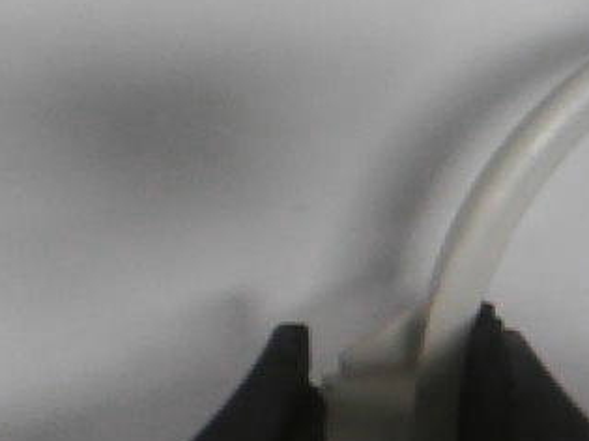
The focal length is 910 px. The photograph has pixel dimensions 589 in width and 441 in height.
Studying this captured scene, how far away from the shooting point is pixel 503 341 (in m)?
0.12

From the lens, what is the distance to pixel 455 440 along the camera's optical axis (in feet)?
0.41

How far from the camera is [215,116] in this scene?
0.499 ft

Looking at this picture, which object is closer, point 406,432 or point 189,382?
point 406,432

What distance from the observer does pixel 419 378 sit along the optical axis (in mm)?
125

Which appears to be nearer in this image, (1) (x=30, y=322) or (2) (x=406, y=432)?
(2) (x=406, y=432)

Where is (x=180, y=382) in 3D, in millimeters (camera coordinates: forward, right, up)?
(152, -18, -26)

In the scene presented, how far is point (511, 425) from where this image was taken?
0.10 metres

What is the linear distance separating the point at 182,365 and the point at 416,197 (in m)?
0.05

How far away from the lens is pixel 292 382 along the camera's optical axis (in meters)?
0.11

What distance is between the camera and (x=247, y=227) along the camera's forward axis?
154 mm

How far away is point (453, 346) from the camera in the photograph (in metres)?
0.12

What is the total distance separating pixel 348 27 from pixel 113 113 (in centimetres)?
4.1

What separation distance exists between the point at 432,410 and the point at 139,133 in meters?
0.06

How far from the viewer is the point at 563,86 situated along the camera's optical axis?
0.12 m

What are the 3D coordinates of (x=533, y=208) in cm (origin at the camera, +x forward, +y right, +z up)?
(16.1, 4.3, 0.2)

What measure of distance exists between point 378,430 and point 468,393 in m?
0.01

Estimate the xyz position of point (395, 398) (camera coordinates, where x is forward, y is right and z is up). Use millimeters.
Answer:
(127, 14, -25)

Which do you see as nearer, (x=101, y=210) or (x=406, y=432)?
(x=406, y=432)

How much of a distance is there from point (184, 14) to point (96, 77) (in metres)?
0.02

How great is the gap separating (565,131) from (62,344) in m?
0.08
